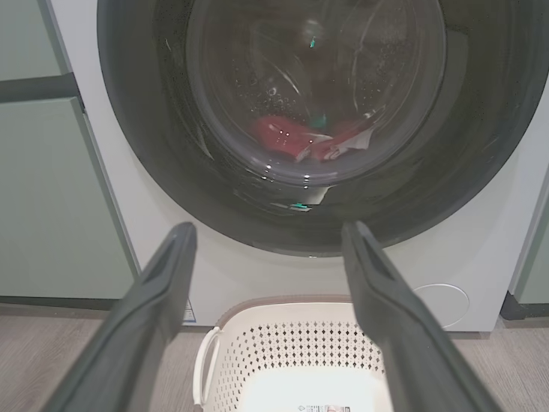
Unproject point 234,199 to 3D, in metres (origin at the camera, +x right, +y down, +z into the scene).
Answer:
(-0.056, -0.010, 0.521)

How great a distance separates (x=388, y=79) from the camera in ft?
1.569

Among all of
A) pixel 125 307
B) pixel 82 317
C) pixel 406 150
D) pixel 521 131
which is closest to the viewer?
pixel 125 307

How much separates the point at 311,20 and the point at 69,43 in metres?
0.306

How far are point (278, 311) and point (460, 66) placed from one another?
430 mm

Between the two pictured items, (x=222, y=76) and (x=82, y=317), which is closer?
(x=222, y=76)

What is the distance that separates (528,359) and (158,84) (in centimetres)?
74.9

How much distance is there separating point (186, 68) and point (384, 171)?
0.946 ft

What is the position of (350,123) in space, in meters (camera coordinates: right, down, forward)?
(0.113, -0.123, 0.547)

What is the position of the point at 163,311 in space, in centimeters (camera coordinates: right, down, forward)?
(-2.5, 2.4, 8.4)

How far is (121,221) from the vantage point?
62.0 centimetres

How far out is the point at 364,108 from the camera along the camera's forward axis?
1.707ft

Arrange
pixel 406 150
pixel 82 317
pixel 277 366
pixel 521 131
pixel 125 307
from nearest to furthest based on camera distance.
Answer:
pixel 125 307 → pixel 521 131 → pixel 406 150 → pixel 277 366 → pixel 82 317

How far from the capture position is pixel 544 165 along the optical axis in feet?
1.546

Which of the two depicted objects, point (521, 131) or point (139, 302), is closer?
point (139, 302)

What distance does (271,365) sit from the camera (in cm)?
64.1

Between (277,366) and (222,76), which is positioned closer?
(222,76)

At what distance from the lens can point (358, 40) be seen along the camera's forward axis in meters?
0.460

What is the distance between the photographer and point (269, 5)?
0.449m

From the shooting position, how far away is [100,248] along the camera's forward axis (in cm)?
65.9

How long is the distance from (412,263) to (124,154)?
1.538 ft

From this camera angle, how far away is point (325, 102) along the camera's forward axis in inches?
21.05

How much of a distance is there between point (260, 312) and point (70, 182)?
37.2 cm
